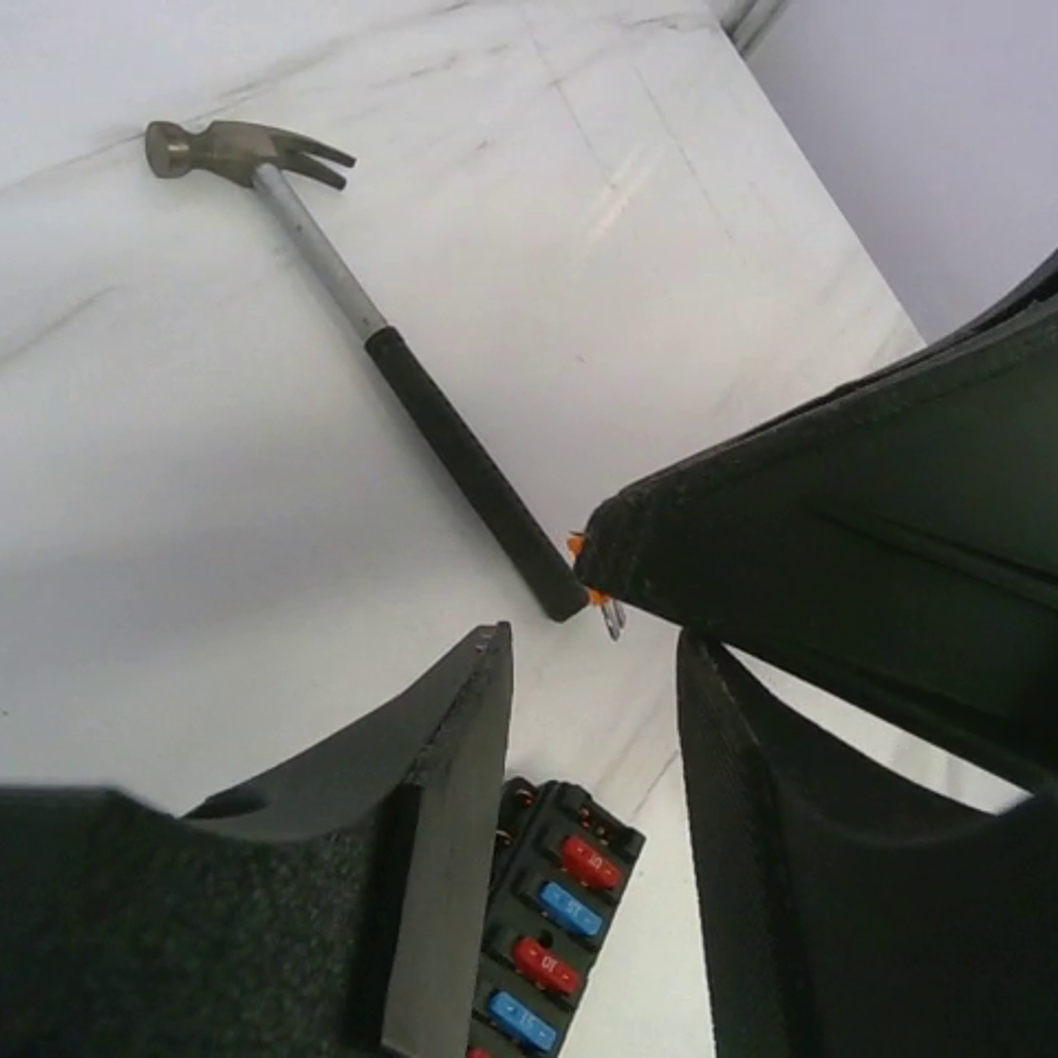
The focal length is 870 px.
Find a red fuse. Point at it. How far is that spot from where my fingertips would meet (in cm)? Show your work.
Where the fingertips would meet: pixel (556, 636), depth: about 15.0 cm
Red fuse: pixel (536, 959), depth: about 23.1 cm
Forward = object depth - fingertip depth = 23.1 - 15.0 = 8.1 cm
Right of the fingertips: about -0.9 cm
Down from the fingertips: about 9.7 cm
Distance = sqrt(forward^2 + right^2 + down^2) = sqrt(8.1^2 + (-0.9)^2 + 9.7^2) = 12.7 cm
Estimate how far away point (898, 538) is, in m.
0.114
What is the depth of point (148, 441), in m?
0.279
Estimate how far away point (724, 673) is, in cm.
11.7
